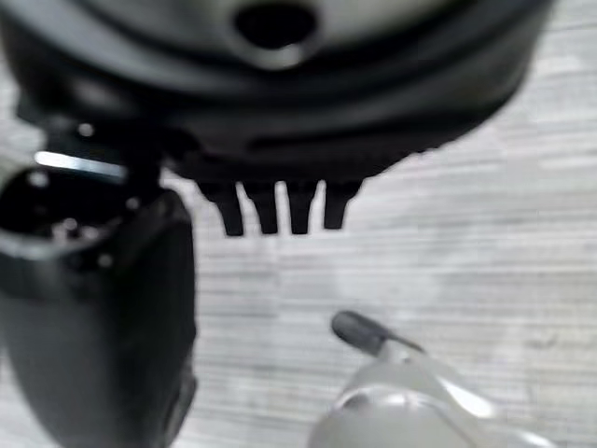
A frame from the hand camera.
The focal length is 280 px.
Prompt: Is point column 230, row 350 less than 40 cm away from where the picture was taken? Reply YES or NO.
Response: NO

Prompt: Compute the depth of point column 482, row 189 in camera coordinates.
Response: 56.8 cm

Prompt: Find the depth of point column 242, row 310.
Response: 64.7 cm

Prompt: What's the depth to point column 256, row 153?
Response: 6.1 cm

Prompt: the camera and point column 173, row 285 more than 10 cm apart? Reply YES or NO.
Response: NO

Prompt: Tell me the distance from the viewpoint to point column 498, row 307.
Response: 54.7 cm

